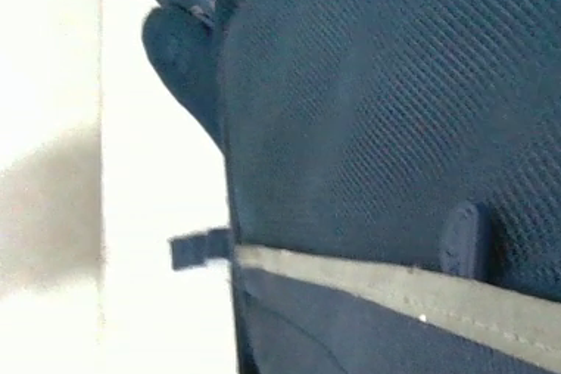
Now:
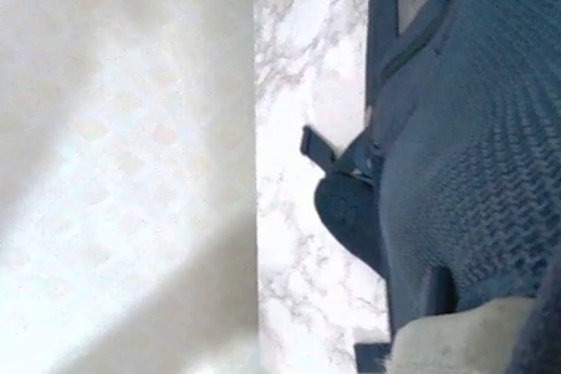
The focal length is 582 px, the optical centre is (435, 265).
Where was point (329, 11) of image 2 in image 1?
out of view
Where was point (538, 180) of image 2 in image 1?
moved
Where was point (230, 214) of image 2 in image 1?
[64, 119]
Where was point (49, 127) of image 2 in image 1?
out of view
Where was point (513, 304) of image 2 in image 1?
moved
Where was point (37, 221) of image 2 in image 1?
out of view
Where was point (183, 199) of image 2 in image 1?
out of view
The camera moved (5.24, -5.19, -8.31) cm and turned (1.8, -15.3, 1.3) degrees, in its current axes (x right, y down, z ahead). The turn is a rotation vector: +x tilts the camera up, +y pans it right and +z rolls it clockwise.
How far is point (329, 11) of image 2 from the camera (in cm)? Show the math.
In image 1: out of view, so can't triangulate
Depth by eye ≈ 49.4 cm
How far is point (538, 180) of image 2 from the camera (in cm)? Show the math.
In image 1: it moved, so can't triangulate
Depth by eye ≈ 6.8 cm
